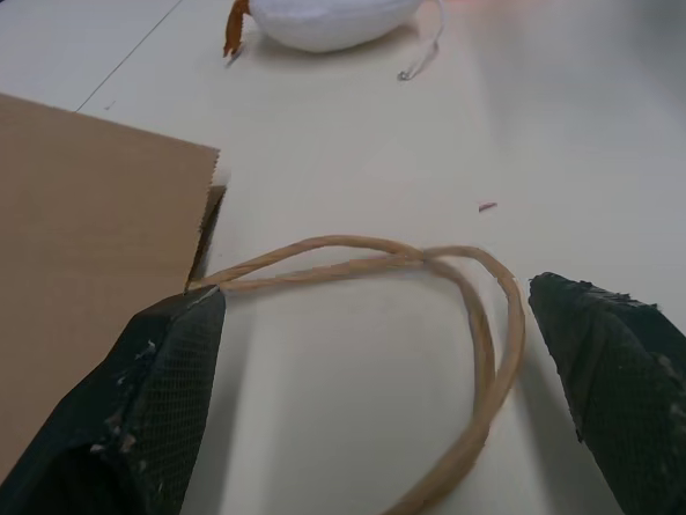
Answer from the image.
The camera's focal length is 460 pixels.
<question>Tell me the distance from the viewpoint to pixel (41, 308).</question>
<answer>~11.6 centimetres.</answer>
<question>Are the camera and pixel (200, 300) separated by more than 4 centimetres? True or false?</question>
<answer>True.</answer>
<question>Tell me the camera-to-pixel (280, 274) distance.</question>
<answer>~15.0 centimetres.</answer>
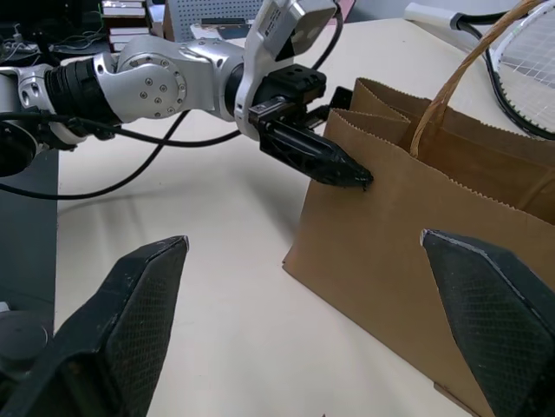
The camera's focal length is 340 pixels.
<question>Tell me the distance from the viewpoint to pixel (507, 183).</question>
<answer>~23.2 centimetres.</answer>
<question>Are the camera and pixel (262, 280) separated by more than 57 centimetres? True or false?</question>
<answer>False.</answer>
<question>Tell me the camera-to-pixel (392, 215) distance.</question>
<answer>~20.6 centimetres.</answer>
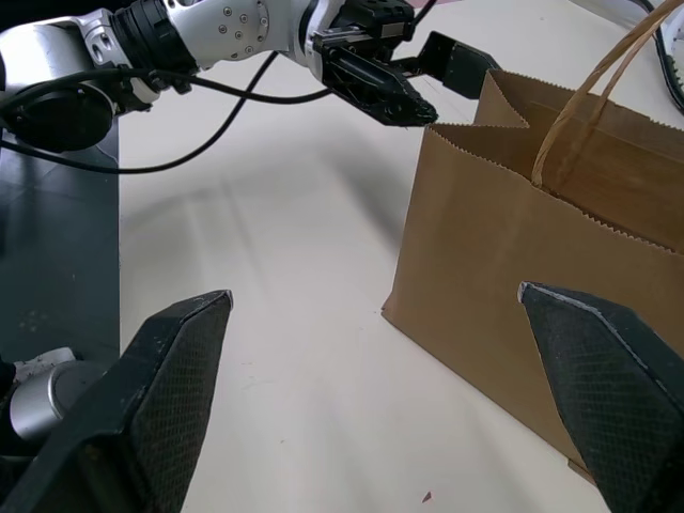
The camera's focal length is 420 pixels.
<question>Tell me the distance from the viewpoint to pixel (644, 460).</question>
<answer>~6.2 centimetres.</answer>
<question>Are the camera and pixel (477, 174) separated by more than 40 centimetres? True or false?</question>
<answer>False.</answer>
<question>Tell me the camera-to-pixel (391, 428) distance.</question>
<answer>~25.9 centimetres.</answer>
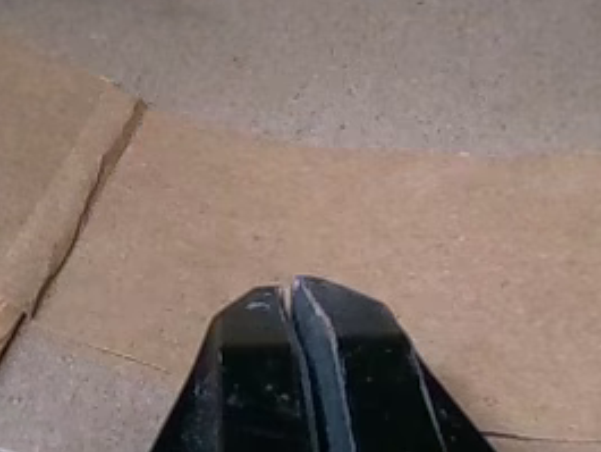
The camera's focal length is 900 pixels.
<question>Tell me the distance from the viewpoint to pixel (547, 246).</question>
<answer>~11.6 centimetres.</answer>
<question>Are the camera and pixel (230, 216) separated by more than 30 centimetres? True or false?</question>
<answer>False.</answer>
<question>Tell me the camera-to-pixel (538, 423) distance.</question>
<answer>~9.7 centimetres.</answer>
